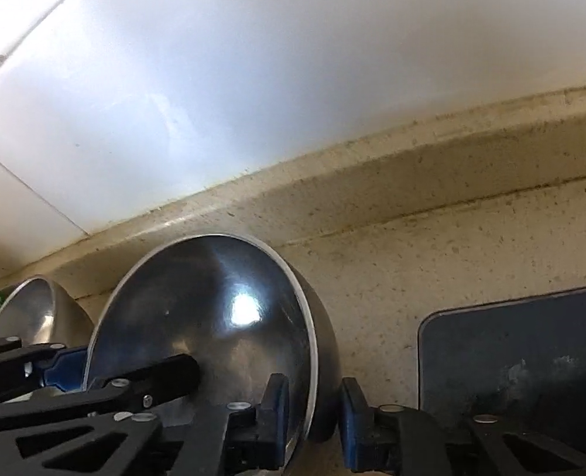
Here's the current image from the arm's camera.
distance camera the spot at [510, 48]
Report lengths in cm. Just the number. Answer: 14.5
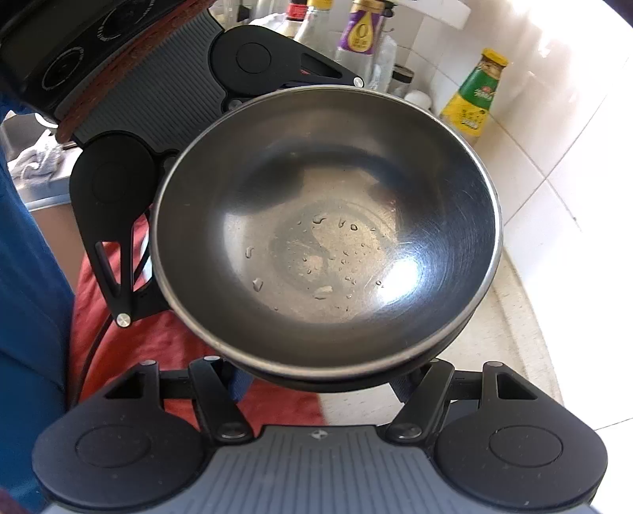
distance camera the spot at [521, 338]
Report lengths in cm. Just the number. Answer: 34.6
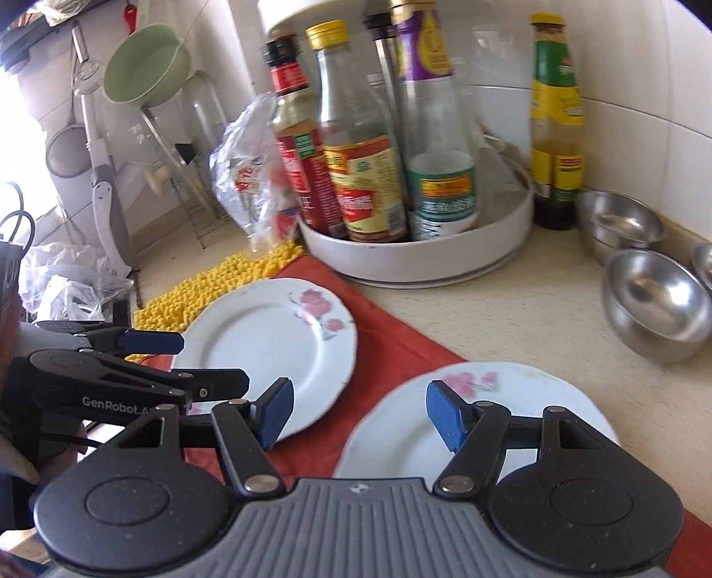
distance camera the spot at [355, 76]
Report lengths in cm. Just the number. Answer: 22.6
